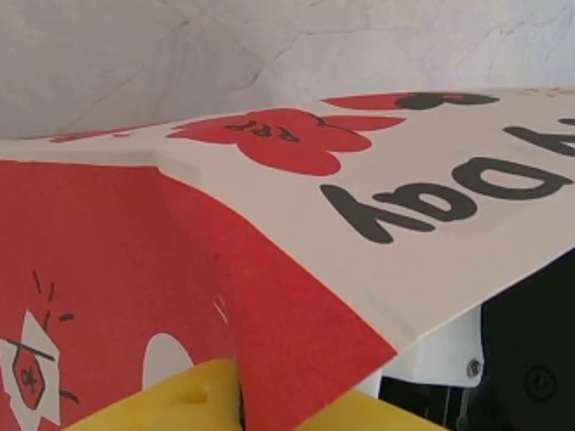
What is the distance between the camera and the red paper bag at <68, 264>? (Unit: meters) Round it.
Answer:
0.14 m
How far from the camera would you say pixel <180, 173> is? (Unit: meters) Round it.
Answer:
0.10 m
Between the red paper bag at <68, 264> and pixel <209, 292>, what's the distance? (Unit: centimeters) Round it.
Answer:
5 cm
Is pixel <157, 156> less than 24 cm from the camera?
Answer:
yes
